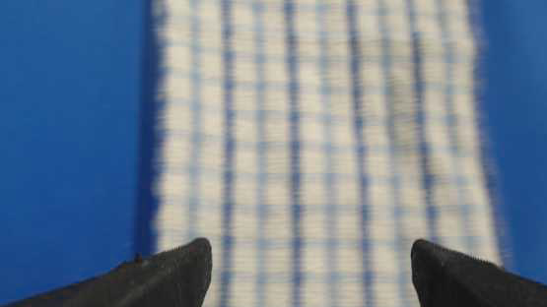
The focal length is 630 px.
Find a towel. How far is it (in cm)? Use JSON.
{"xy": [315, 216], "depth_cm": 24.8}
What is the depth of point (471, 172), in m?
0.26
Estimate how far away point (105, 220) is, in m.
0.24
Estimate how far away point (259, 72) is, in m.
0.26
